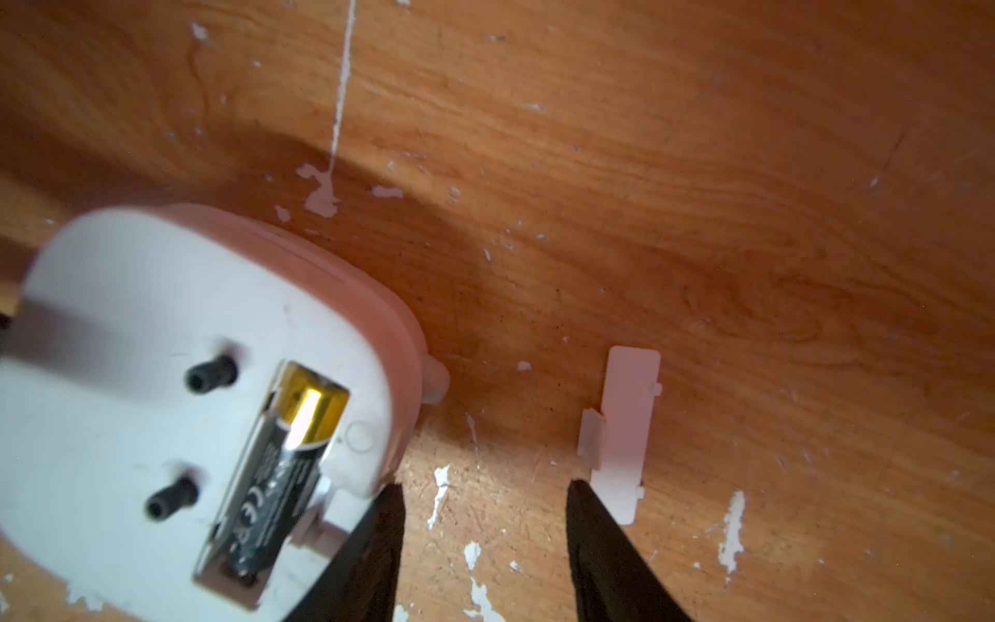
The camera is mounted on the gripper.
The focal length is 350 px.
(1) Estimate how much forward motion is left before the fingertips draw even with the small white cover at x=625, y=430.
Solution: 2.6 centimetres in the pointing direction.
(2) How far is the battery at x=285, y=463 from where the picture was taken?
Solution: It's about 8.2 centimetres away.
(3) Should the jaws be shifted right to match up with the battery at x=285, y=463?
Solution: nope
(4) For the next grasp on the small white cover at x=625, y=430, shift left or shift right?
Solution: The answer is right.
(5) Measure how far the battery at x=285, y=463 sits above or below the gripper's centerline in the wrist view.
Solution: Should be 2.0 centimetres up.
